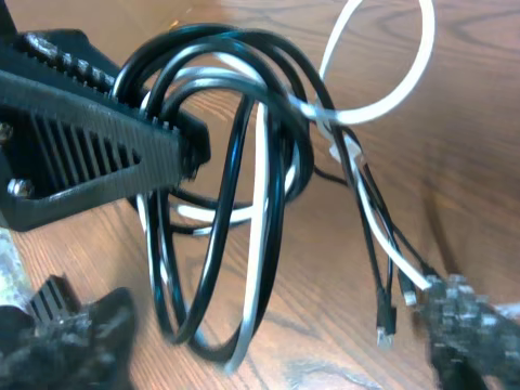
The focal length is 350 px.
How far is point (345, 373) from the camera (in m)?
0.323
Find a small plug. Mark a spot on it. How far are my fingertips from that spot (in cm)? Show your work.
Where the fingertips would meet: at (269, 322), depth ≈ 9.5 cm
Small plug: at (385, 309), depth ≈ 32.6 cm
Ahead = object depth - fingertip depth = 32.6 - 9.5 = 23.1 cm
Right of the fingertips ≈ 10.8 cm
Down from the fingertips ≈ 7.3 cm
Distance = √(ahead² + right² + down²) = √(23.1² + 10.8² + 7.3²) = 26.5 cm
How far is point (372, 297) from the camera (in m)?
0.345
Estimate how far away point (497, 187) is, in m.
0.338
